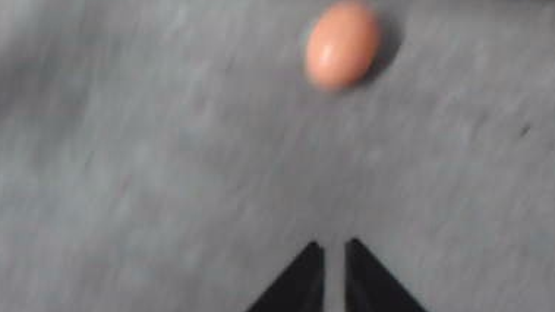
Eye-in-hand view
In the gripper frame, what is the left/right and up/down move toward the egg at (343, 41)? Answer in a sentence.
Move the gripper 0.7 cm right and 3.9 cm down.
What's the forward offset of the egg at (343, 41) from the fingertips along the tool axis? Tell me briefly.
28.4 cm in the pointing direction.
